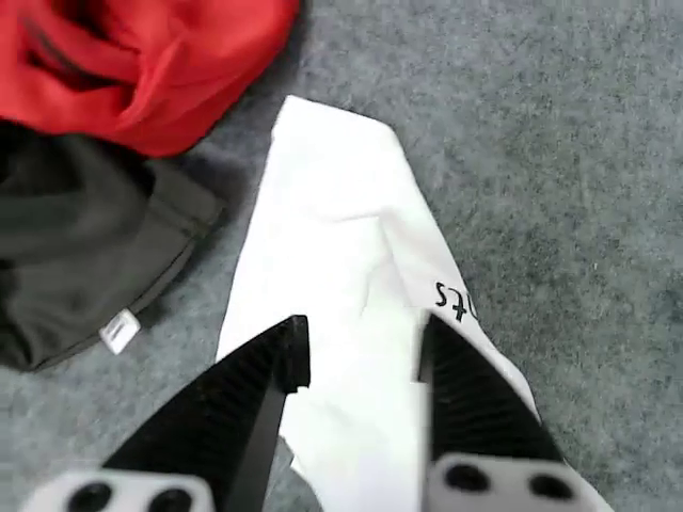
### Given the surface at (128,115) and the surface at (95,441), return the one farther from the camera.
surface at (95,441)

### Which one is more distant from the lens: the surface at (432,467) or the surface at (321,184)?
surface at (321,184)

### how much farther is the surface at (551,145) compared to the surface at (178,95)
(Unit: inches)
2.3

### Report the point-to-point distance between the surface at (655,165) and the surface at (321,184). (Unit: inches)
6.5

### Guess how far the surface at (655,165) is from the lens. (Unit: inches)
9.3

### How far is it from the surface at (128,115) over to the surface at (432,467) (inches)?
5.5

